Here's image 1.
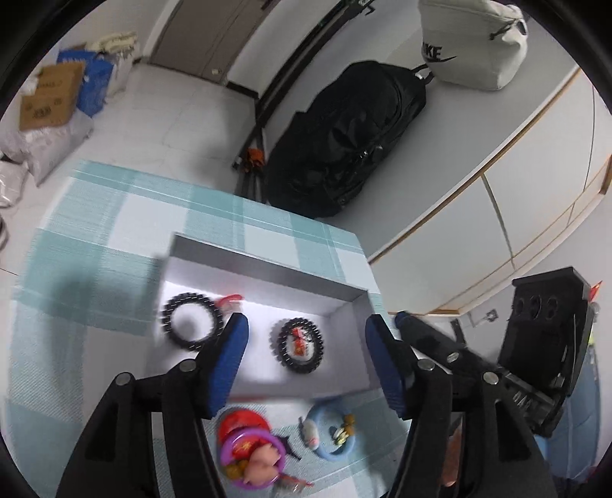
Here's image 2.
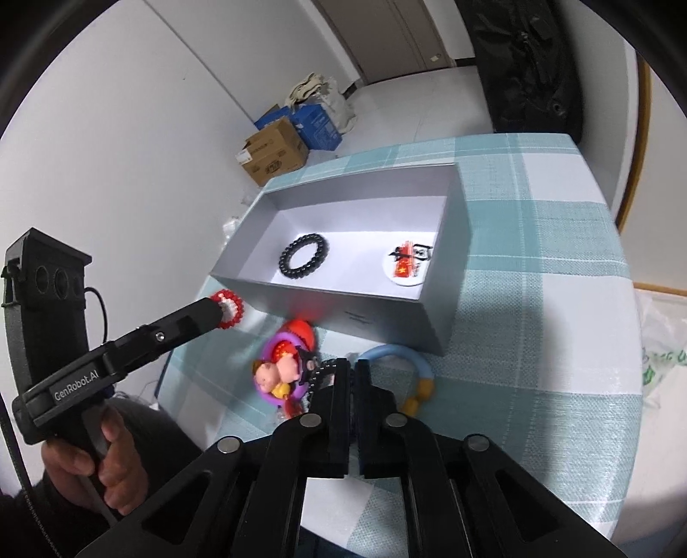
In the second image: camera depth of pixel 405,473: 6.1 cm.
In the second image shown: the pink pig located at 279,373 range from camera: 17.2 cm.
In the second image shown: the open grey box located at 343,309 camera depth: 14.1 cm.
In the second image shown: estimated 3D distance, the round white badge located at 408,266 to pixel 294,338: 9.5 cm.
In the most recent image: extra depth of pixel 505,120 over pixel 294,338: 13.4 cm.
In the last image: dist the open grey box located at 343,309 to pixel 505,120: 44.3 cm.
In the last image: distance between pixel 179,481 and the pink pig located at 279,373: 12.7 cm.
